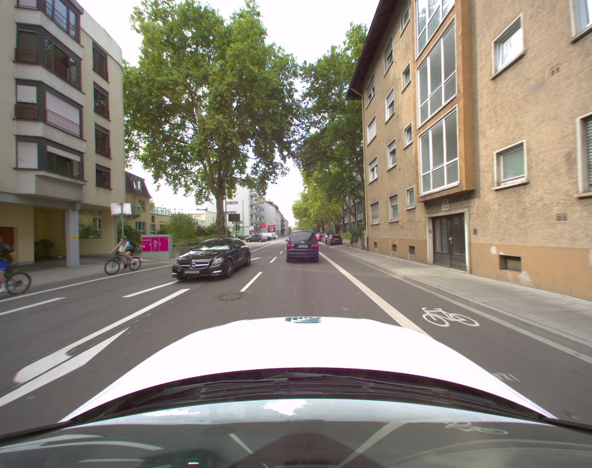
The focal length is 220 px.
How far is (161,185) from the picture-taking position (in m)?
23.7

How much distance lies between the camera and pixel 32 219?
507 inches

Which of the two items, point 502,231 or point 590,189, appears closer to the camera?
point 590,189

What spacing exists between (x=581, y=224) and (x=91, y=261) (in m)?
22.5

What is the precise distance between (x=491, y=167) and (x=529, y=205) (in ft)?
4.93

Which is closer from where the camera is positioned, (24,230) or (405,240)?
(405,240)

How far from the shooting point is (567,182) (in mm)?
4413

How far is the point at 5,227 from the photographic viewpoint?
11.8m

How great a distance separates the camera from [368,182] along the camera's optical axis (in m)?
16.4

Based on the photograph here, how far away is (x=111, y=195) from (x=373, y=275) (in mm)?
17959

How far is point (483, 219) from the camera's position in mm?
6409

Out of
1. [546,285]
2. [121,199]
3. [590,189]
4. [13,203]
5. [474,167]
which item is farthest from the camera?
[121,199]

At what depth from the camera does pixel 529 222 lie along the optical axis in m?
5.16

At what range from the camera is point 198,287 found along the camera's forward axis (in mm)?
6481

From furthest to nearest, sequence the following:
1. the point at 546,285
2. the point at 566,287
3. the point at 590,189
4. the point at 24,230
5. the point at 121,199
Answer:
the point at 121,199 → the point at 24,230 → the point at 546,285 → the point at 566,287 → the point at 590,189

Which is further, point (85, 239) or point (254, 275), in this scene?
point (85, 239)

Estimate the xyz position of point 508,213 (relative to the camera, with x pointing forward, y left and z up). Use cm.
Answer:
(565, -532, 48)

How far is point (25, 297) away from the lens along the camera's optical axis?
6.41 meters

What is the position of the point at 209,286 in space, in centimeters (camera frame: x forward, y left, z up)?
(649, 266, -155)

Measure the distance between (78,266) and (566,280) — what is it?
20.0 m

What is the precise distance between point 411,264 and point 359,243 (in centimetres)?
1011

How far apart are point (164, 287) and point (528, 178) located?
32.4 ft

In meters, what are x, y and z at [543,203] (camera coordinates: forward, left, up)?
(4.87, -5.34, 0.64)
